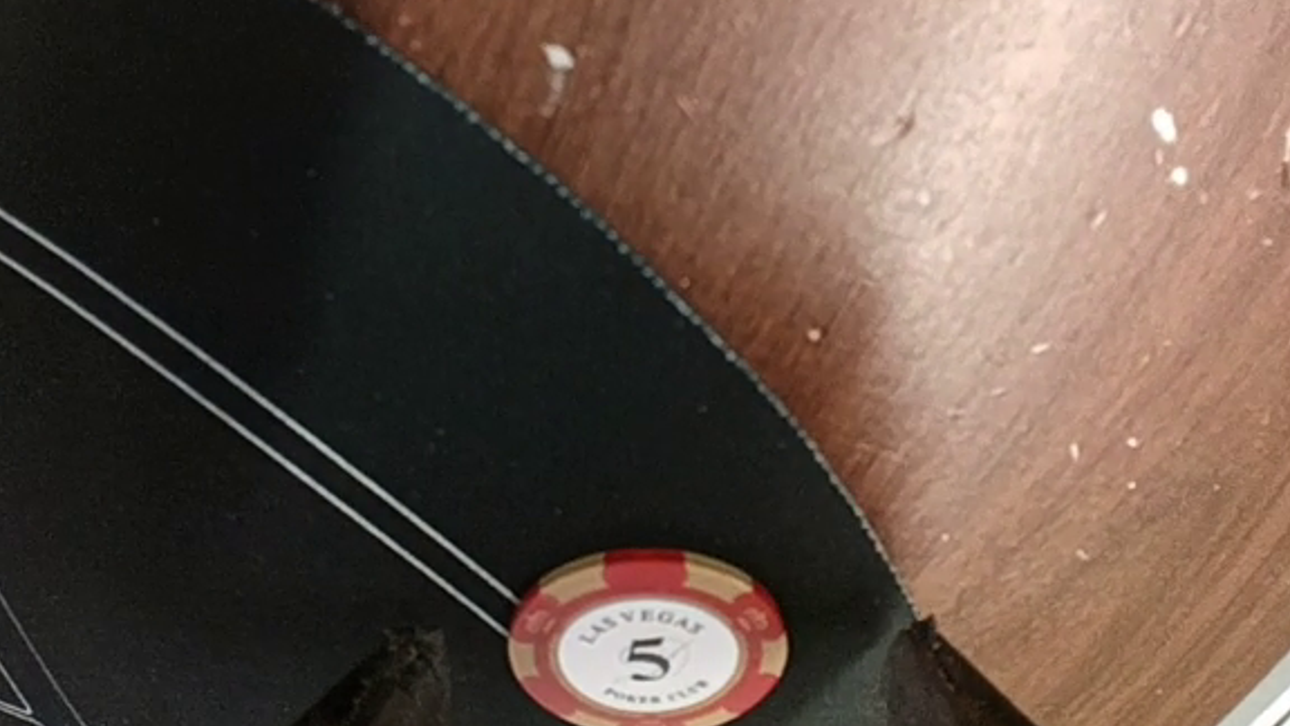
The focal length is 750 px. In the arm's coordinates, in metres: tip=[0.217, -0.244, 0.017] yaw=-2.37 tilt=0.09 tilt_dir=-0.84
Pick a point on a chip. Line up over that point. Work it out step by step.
Chip: pixel (632, 641)
Spot straight below the gripper: (664, 650)
Error right in the image ≈ -0.004 m
Error up in the image ≈ 0.002 m
Image right, in the arm's axes = (cos(yaw), sin(yaw)) = (cos(-2.37), sin(-2.37)) = (-0.717, -0.697)
Image up, in the arm's axes = (-sin(yaw), cos(yaw)) = (0.697, -0.717)
Move = error right * image right + error up * image up = -0.004 * (-0.717, -0.697) + 0.002 * (0.697, -0.717) = (0.004, 0.001) m
Goal = tip + move = (0.217, -0.244) + (0.004, 0.001) = (0.221, -0.243) m
Length of the move = sqrt(0.004^2 + 0.001^2) = 0.004 m
Lined up already (within 0.02 m)? 0.004 < 0.02, so yes
